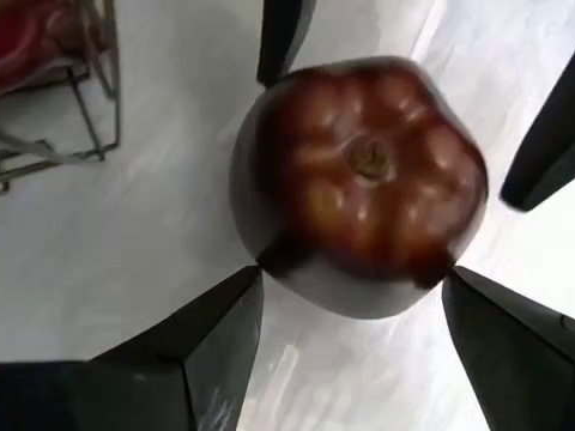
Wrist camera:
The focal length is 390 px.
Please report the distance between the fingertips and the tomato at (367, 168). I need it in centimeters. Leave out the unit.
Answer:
4.1
